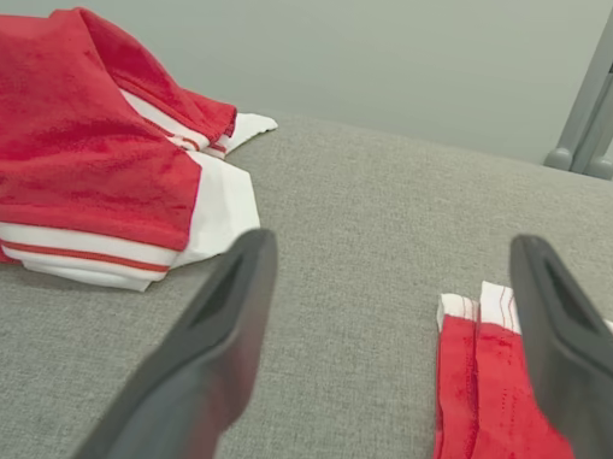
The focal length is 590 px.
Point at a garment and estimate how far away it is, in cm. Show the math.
Pixel: (57, 139)
Edge pixels: (18, 260), (77, 9)
Size in the image = √((77 - 18)² + (260 - 9)²) = 258 px
Real size ≈ 12.1 cm
Distance from the camera = focal length × real size / size in the image = 590 × 12.1 / 258 = 27.7 cm
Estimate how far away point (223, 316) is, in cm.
8.4
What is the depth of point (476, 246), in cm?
37.0
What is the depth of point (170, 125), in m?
0.350
